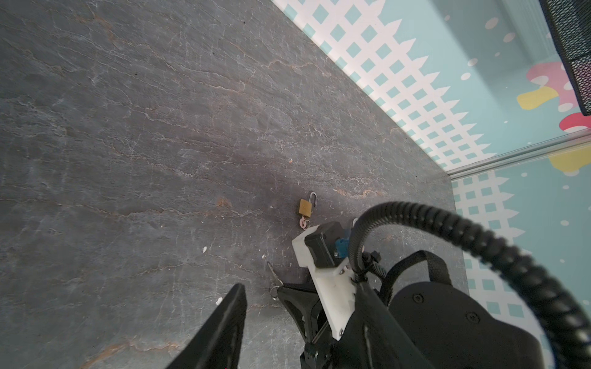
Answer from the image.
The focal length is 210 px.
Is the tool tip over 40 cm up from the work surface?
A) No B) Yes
A)
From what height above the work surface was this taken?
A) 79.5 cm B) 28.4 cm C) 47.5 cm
B)
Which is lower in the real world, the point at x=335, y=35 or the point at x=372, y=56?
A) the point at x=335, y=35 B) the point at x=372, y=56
A)
